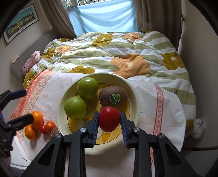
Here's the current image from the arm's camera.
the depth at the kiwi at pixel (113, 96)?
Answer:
It's roughly 16.3 cm from the lens.
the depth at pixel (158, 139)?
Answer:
It's roughly 6.1 cm from the lens.
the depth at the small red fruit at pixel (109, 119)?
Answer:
It's roughly 10.2 cm from the lens.
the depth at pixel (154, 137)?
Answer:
It's roughly 7.0 cm from the lens.
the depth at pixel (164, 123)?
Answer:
It's roughly 15.0 cm from the lens.
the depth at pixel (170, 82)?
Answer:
It's roughly 36.8 cm from the lens.
